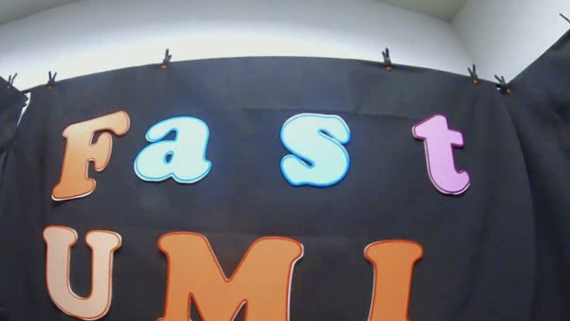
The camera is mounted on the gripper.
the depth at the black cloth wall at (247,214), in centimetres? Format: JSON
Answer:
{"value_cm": 74.7}
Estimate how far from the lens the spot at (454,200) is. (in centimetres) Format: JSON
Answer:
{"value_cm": 75.9}
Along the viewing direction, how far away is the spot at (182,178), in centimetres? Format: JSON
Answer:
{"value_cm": 79.1}
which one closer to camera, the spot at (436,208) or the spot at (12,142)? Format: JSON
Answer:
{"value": "spot at (436,208)"}
